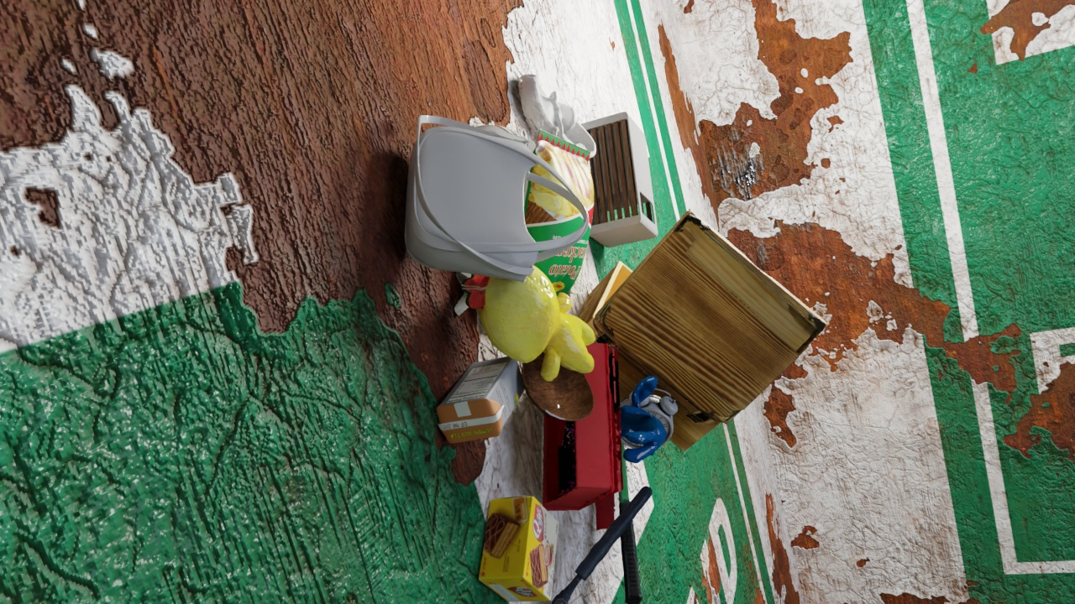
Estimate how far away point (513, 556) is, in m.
0.922
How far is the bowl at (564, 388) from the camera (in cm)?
98.6
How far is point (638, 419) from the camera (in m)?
1.071
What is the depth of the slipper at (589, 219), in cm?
134.5
